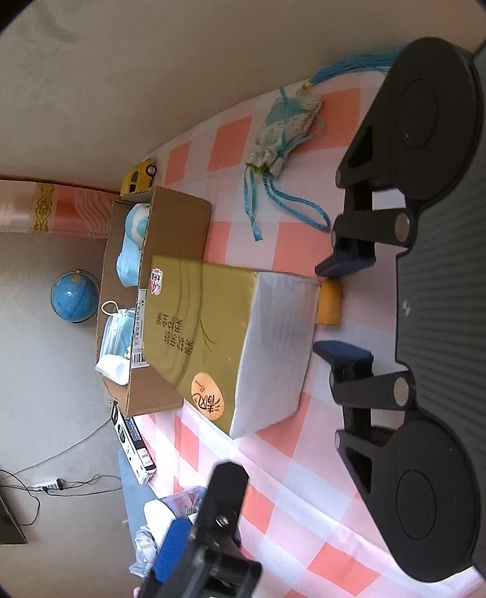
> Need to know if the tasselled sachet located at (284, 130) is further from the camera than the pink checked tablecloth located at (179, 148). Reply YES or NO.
NO
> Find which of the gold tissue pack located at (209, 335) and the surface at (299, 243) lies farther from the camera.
the surface at (299, 243)
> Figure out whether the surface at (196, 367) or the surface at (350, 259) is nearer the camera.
the surface at (350, 259)
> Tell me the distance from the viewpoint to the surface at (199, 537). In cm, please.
7.4cm
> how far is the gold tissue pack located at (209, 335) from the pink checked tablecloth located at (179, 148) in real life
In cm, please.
29.1cm
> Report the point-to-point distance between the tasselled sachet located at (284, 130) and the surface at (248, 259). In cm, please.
10.5cm
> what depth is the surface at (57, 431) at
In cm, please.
103.9cm
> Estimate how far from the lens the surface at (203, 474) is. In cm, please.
27.2cm
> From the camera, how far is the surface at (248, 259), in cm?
22.2cm
